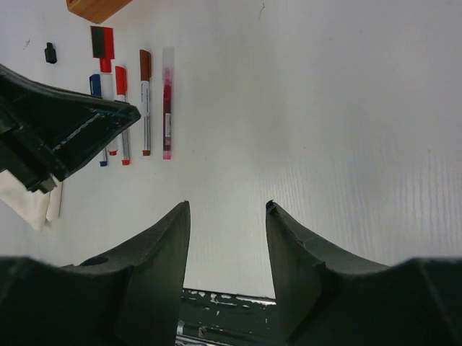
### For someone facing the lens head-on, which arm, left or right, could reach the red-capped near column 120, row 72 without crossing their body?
right

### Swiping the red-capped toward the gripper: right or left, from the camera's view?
right

